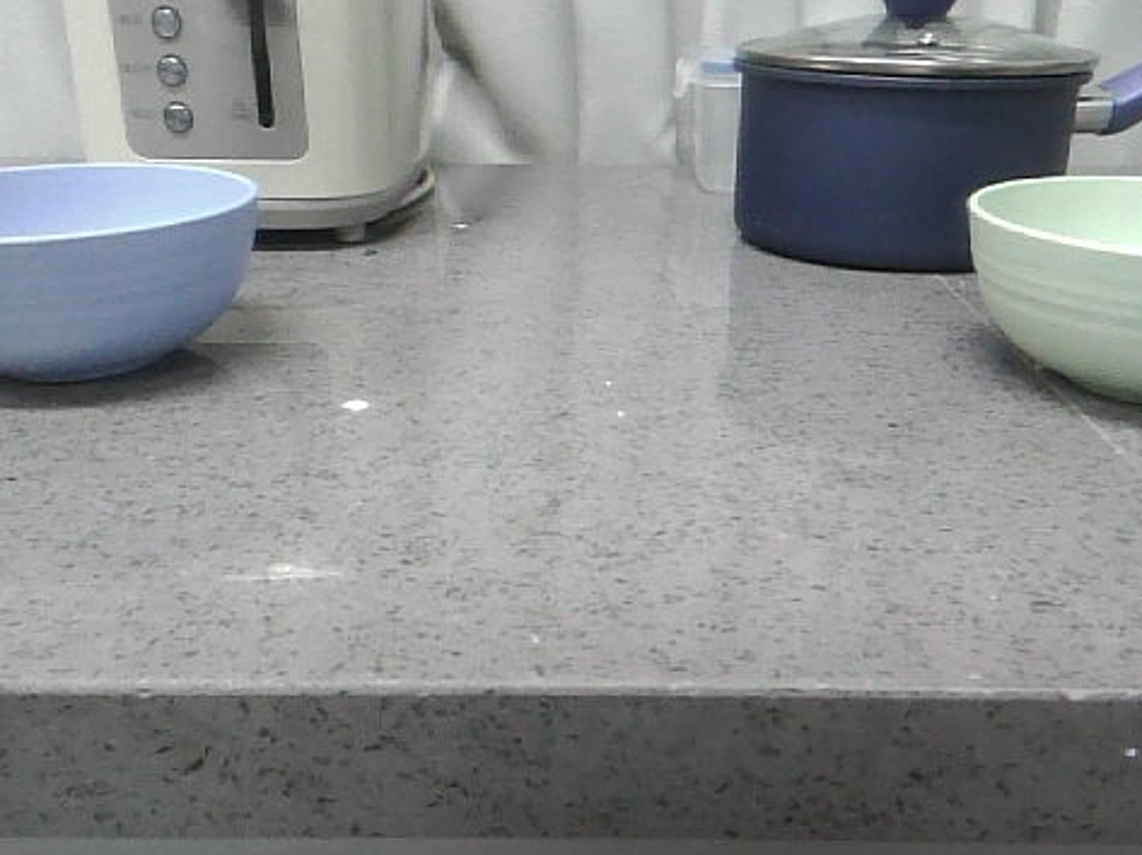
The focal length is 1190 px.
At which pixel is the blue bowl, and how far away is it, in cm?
(15, 271), 35.6 cm
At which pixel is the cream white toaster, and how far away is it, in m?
(288, 56), 0.544 m
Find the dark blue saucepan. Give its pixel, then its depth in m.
(872, 146), 0.525 m
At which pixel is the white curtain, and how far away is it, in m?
(551, 39), 0.838 m
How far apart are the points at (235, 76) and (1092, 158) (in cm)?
58.4
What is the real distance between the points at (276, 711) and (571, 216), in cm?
68.8
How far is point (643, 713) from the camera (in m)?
0.24
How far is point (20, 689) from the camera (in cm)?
24.5
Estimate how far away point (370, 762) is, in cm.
25.0
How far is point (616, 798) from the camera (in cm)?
25.4
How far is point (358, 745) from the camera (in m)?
0.25
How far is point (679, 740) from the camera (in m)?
0.25
